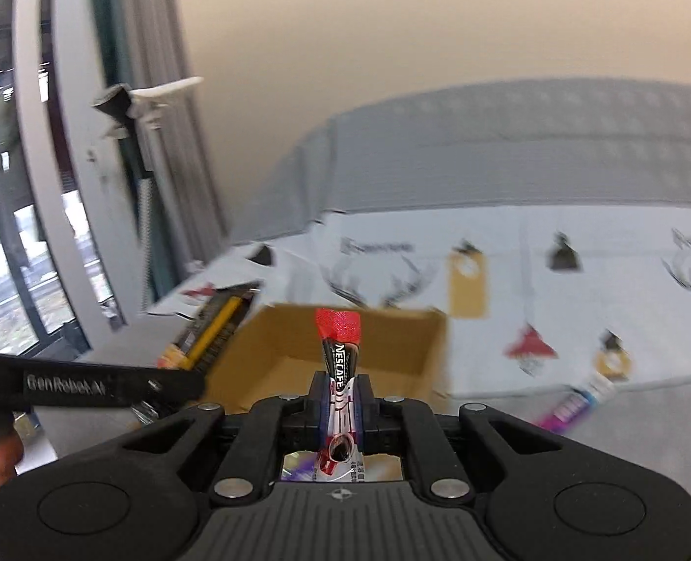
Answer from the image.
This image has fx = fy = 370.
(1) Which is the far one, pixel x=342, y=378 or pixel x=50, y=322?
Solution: pixel x=50, y=322
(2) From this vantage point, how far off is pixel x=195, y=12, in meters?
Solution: 0.907
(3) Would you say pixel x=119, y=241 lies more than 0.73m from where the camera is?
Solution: yes
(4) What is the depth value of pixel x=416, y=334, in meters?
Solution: 0.473
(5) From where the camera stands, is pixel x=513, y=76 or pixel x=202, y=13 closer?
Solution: pixel x=513, y=76
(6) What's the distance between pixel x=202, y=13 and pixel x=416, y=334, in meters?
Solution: 1.194
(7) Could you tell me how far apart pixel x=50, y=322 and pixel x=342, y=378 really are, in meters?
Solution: 2.878
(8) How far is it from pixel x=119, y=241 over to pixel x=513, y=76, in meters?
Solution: 1.271
